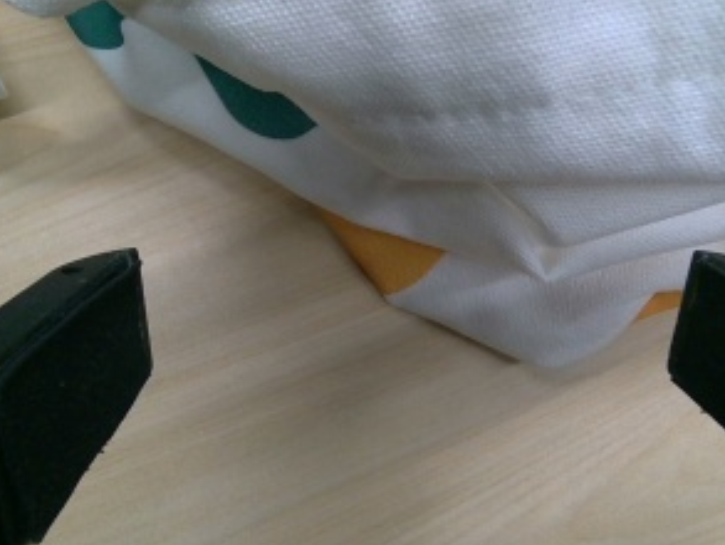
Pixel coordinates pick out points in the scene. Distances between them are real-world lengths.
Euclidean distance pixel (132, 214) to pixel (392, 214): 83 mm.
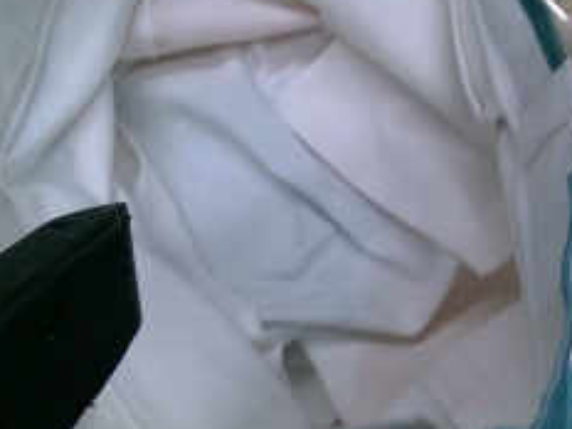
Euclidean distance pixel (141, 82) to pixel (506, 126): 194 mm.
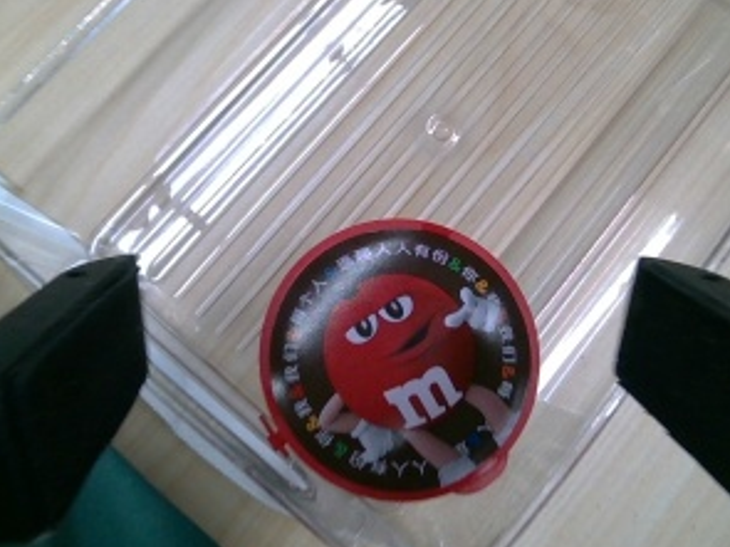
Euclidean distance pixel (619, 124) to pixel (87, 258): 218 mm.
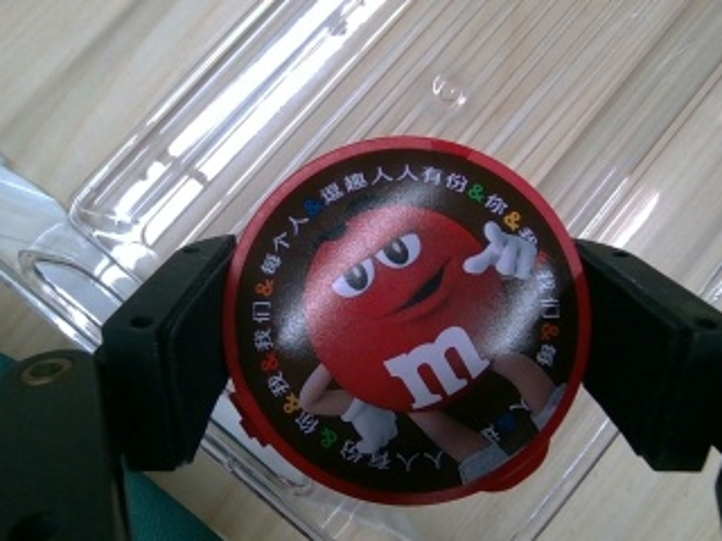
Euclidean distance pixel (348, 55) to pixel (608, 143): 107 mm.
